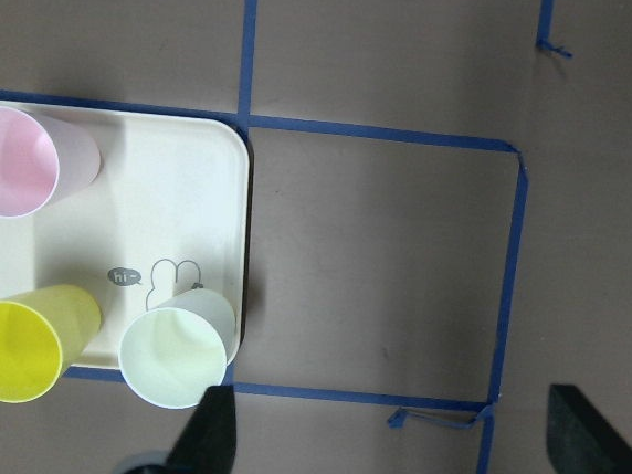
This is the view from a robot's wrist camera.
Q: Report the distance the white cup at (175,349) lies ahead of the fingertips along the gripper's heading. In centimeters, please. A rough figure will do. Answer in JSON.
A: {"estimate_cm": 27}
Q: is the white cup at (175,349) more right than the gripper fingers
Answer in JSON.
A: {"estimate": false}
